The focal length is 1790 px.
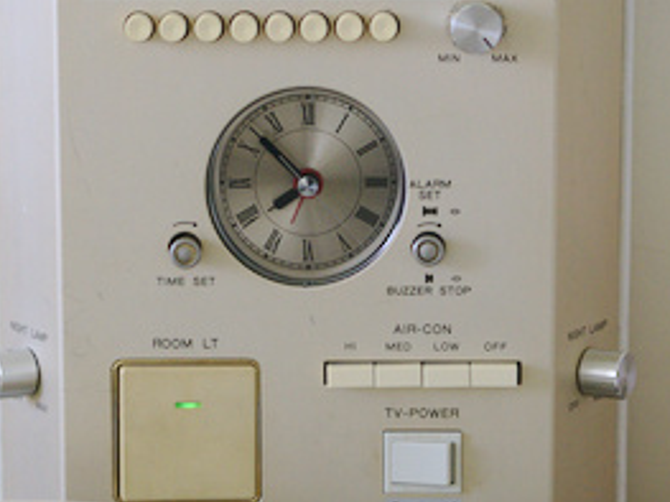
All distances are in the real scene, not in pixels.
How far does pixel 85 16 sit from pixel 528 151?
0.89 ft

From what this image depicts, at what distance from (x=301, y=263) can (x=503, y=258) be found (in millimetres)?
121

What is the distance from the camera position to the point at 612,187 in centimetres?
113

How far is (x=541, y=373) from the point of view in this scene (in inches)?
42.6

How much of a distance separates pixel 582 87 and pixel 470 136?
0.26 feet

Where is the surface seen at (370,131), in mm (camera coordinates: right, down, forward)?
(21, -71, 1069)

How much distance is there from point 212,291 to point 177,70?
13cm

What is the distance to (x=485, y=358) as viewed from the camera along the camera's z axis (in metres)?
1.08

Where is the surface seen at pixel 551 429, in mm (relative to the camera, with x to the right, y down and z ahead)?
(132, 109, 1088)

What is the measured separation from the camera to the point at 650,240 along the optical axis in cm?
126

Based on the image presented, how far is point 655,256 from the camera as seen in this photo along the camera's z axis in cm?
126

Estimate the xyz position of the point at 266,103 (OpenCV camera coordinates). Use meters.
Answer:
(-0.04, -0.09, 1.06)

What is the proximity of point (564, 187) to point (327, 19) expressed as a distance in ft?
0.57

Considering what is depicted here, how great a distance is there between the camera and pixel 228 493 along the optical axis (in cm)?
109

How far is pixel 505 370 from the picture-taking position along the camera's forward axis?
1076 millimetres

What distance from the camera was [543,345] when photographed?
1.08m

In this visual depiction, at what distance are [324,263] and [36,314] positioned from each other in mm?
180

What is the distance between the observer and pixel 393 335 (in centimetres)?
108
